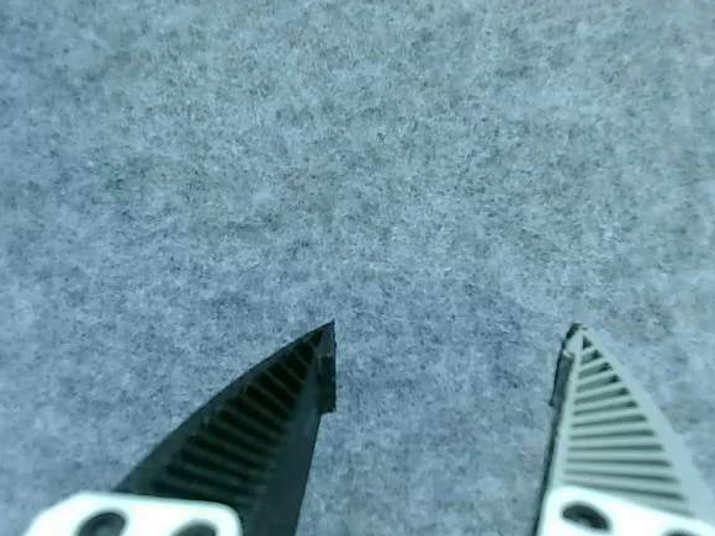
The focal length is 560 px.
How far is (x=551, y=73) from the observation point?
136 millimetres

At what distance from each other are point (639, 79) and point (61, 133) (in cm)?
14.2

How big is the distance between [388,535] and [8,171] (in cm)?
12.8

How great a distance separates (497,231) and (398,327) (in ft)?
0.110

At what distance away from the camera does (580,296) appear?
133mm

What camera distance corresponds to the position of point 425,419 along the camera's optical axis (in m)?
0.133

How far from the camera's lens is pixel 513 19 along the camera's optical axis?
0.137m

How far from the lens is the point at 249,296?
136 mm

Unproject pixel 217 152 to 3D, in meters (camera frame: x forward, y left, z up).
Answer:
(0.138, 0.034, 0.029)

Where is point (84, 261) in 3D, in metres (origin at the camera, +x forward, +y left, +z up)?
(0.137, 0.066, 0.002)

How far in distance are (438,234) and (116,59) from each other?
3.58 inches

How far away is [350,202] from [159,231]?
47 mm

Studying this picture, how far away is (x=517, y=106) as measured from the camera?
136mm

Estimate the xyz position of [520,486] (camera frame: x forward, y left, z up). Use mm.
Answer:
(132, -39, -52)

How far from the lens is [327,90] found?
0.137 metres

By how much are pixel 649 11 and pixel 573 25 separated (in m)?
0.019

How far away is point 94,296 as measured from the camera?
137 millimetres

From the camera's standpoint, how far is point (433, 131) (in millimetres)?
136
